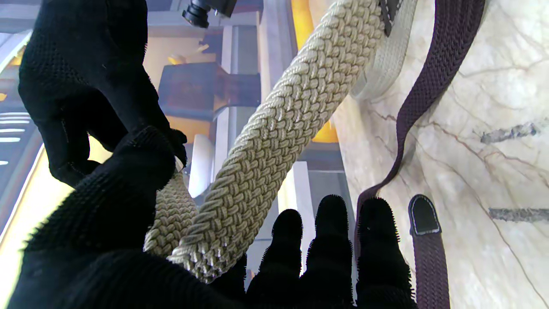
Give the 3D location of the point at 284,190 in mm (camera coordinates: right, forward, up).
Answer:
(32, 480, -57)

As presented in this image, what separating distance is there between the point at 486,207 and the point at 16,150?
2.474ft

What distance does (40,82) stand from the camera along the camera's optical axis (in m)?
0.13

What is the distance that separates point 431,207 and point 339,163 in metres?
0.29

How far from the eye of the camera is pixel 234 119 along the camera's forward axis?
1.802 feet

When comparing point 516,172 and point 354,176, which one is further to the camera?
point 354,176

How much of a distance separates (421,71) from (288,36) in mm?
552

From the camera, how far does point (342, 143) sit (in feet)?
1.71

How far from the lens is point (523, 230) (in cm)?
15.0

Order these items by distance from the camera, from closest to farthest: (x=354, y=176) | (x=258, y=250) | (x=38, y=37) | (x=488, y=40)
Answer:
1. (x=38, y=37)
2. (x=488, y=40)
3. (x=258, y=250)
4. (x=354, y=176)

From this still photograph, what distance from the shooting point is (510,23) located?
0.15 m

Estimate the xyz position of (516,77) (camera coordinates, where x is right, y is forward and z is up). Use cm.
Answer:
(16.0, 14.8, 5.4)

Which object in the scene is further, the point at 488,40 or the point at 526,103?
the point at 488,40

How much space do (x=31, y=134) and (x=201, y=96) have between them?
369 millimetres

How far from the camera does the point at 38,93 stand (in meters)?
0.13

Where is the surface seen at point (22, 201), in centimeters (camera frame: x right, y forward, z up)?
(-45.9, 42.9, -7.3)

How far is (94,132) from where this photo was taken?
17.7 cm

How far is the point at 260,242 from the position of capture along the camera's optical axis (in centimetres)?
42.4

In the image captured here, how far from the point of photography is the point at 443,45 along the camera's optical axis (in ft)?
0.62

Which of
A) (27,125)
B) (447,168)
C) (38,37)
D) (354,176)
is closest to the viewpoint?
(38,37)

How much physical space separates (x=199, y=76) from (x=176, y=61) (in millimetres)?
86

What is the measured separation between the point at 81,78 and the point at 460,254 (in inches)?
12.24

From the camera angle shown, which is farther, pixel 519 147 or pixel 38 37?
pixel 519 147
